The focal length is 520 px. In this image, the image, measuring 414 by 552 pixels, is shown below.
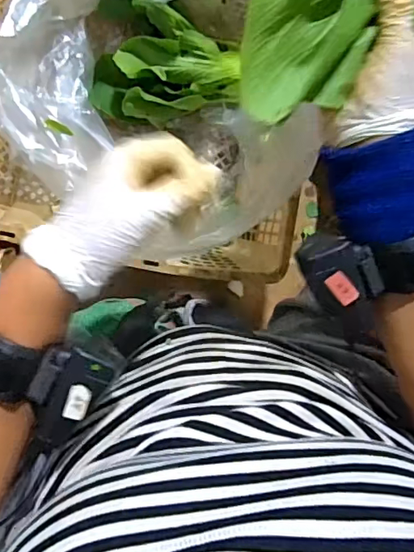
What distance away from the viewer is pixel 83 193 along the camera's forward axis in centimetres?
31.0

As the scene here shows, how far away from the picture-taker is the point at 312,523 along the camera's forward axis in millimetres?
244

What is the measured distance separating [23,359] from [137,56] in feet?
1.432

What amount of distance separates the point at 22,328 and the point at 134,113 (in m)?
0.382

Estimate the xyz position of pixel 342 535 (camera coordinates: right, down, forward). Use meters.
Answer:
(0.054, 0.105, 0.241)

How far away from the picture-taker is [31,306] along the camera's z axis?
309 millimetres

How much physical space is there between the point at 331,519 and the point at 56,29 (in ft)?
1.945

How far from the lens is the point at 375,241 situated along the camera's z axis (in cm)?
35.1

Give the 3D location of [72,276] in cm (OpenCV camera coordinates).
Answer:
(-8.0, -0.1, 29.9)

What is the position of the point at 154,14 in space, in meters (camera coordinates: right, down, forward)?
(-0.065, -0.327, 0.602)

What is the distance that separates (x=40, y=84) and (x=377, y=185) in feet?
1.325

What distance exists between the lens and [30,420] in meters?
0.341

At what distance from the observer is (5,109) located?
53.0 cm

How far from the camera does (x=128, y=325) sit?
48.6cm

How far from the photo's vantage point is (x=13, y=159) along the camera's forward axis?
0.664m

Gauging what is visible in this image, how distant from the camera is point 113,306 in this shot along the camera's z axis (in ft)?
1.832
